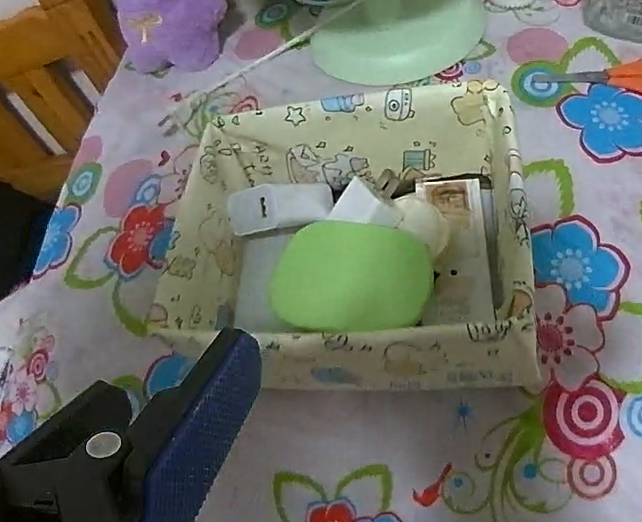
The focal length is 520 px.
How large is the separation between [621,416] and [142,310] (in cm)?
35.1

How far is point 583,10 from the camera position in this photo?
421 millimetres

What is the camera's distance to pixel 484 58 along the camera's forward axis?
423 mm

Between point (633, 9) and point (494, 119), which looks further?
point (633, 9)

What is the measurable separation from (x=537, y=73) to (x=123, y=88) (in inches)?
18.06

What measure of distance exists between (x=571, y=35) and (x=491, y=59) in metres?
0.084

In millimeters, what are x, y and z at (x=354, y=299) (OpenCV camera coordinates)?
(18, 21, 286)

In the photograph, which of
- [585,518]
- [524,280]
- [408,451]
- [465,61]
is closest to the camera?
[524,280]

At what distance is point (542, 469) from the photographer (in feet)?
0.870

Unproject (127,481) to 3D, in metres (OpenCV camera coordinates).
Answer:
(-0.035, 0.037, 0.079)

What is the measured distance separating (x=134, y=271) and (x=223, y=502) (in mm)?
203

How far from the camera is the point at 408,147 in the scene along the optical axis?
326 mm

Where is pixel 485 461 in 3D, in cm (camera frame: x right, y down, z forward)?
(8.9, 12.0, 27.9)

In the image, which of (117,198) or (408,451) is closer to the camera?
(408,451)

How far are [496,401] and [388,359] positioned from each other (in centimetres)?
9.7

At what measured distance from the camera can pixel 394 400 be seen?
1.027 ft

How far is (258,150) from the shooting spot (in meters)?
0.351

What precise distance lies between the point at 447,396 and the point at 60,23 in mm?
610

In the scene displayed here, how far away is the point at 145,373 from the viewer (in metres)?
0.377

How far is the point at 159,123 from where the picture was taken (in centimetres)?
48.0

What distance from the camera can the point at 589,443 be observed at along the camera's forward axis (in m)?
0.262

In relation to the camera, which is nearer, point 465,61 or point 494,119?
point 494,119

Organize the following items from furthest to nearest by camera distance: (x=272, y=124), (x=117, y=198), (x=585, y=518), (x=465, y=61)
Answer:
1. (x=117, y=198)
2. (x=465, y=61)
3. (x=272, y=124)
4. (x=585, y=518)
